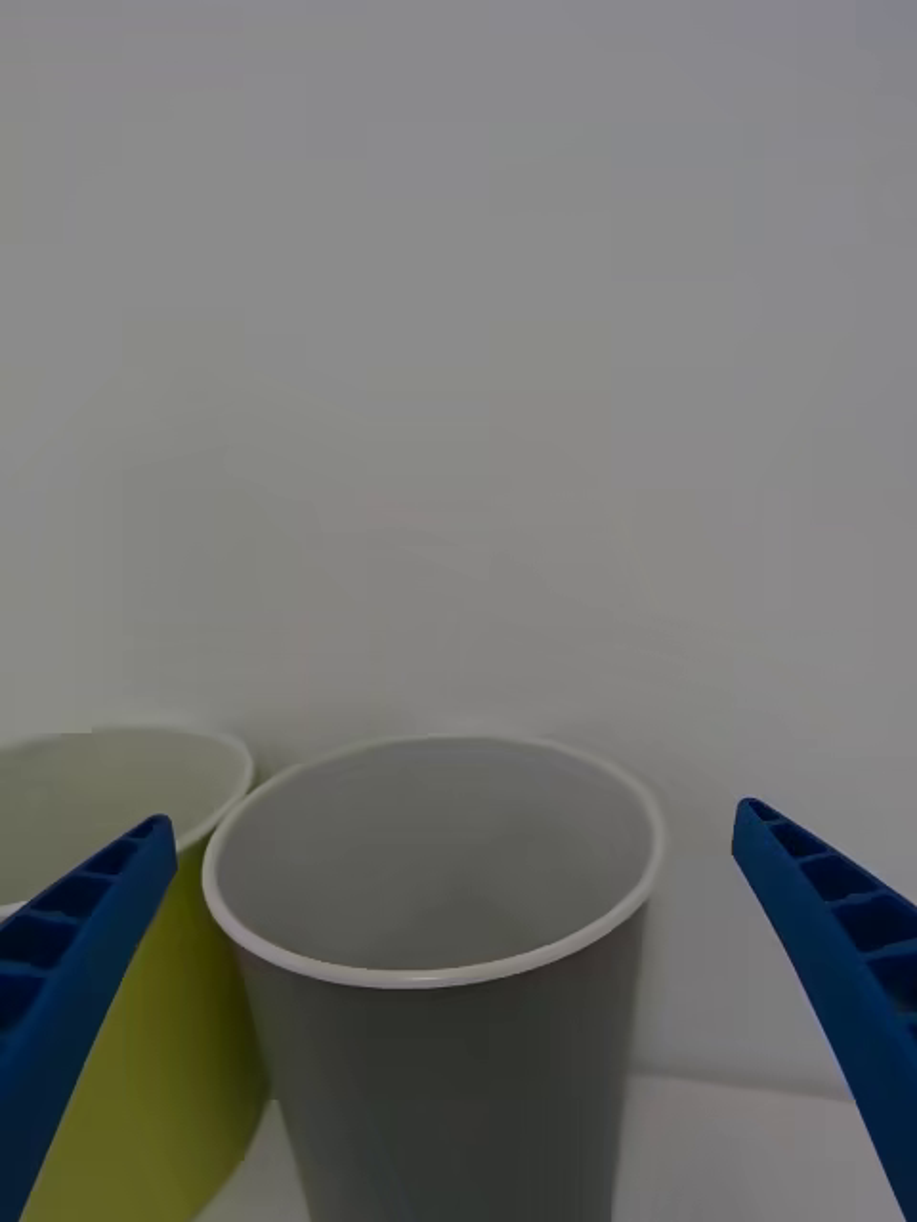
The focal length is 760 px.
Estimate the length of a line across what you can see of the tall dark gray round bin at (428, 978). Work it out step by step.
Real span ~ 16.0 cm
Edge pixels: (245, 979), (635, 979)
Span in pixels = 635 - 245 = 390 px
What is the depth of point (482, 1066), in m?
0.272
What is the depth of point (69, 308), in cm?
43.2
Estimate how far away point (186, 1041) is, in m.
0.375
